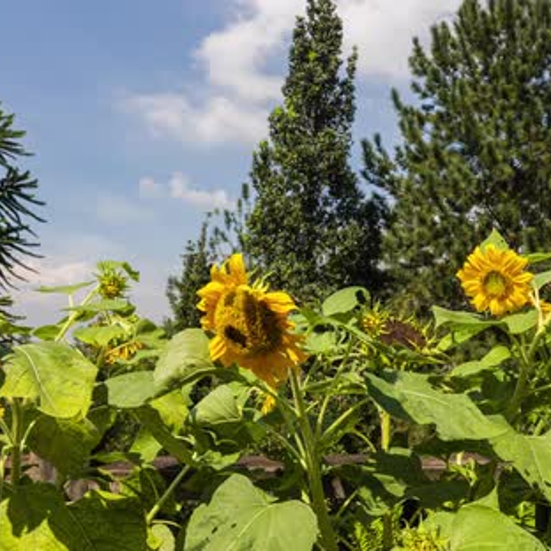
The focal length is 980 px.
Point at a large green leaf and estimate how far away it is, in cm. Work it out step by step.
Position in the image: (431, 407)
Edges: (364, 377), (502, 433)
Span in the image = sqrt((502 - 364)^2 + (433 - 377)^2) = 149 px
Real span: about 22.8 cm
Distance from the camera = focal length * real span / span in the image = 980 * 22.8 / 149 = 150.0 cm
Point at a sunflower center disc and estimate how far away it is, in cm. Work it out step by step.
Position in the image: (248, 324)
Edges: (221, 299), (274, 348)
Span in the image = sqrt((274 - 221)^2 + (348 - 299)^2) = 72 px
Real span: about 10.6 cm
Distance from the camera = focal length * real span / span in the image = 980 * 10.6 / 72 = 144.3 cm
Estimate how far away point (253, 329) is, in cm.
141.7
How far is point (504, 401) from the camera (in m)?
1.848
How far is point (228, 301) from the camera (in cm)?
145.3
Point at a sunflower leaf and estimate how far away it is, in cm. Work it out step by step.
Position in the image: (50, 378)
Edges: (2, 362), (92, 392)
Span in the image = sqrt((92 - 2)^2 + (392 - 362)^2) = 95 px
Real span: about 13.7 cm
Distance from the camera = focal length * real span / span in the image = 980 * 13.7 / 95 = 141.3 cm
